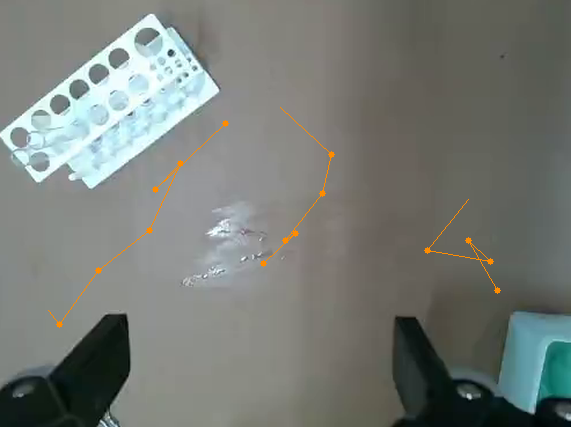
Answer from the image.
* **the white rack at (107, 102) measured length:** 23.8 centimeters
